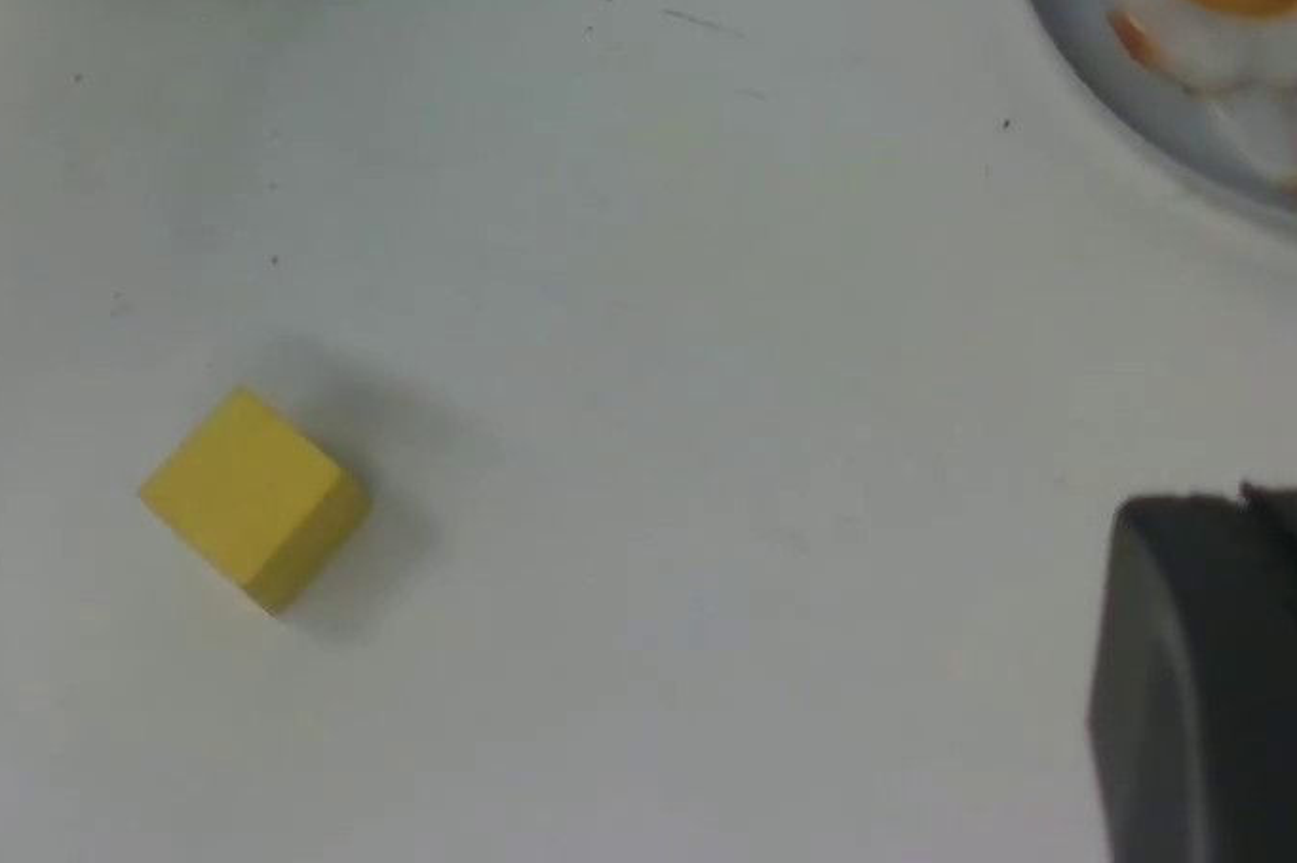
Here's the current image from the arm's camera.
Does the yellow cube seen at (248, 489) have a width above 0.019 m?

yep

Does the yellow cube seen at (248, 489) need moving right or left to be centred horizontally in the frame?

right

